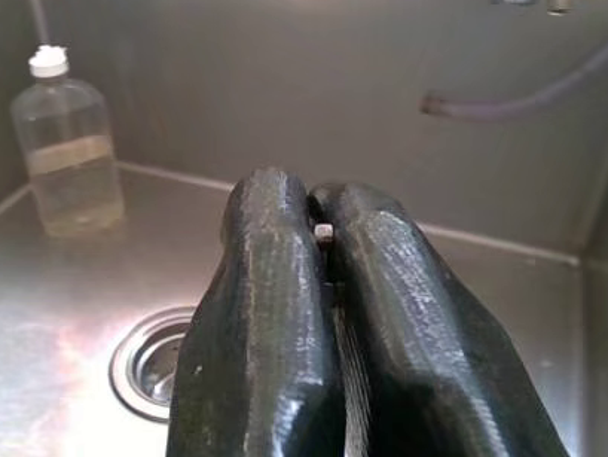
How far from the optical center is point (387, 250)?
7.2 cm

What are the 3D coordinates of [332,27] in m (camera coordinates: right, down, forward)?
(0.021, -0.154, 0.452)

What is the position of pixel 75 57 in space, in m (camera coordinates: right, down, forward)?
(-0.222, -0.167, 0.555)

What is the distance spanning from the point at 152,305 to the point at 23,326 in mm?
99

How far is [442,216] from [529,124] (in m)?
0.11

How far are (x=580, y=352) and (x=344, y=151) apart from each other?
9.04 inches

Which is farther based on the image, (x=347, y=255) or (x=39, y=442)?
(x=39, y=442)

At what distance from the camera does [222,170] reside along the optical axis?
0.57m

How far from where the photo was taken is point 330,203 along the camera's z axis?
85 millimetres

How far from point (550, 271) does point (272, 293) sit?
462 mm

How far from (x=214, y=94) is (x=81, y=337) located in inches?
9.30

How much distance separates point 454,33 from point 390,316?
400 millimetres

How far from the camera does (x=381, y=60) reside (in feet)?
1.49

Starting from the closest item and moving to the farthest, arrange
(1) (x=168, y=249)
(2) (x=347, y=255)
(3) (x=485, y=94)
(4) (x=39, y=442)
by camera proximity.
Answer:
1. (2) (x=347, y=255)
2. (4) (x=39, y=442)
3. (3) (x=485, y=94)
4. (1) (x=168, y=249)

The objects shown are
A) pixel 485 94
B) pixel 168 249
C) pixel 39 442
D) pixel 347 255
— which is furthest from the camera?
pixel 168 249

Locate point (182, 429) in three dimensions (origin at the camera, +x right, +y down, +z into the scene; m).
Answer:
(-0.012, 0.020, 0.059)

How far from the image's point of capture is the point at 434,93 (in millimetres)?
453

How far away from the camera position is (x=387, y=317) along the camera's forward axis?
0.06 m

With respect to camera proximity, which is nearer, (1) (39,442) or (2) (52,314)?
(1) (39,442)

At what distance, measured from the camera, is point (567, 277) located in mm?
472

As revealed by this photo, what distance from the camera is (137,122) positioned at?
0.57m

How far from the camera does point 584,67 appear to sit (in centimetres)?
40.2
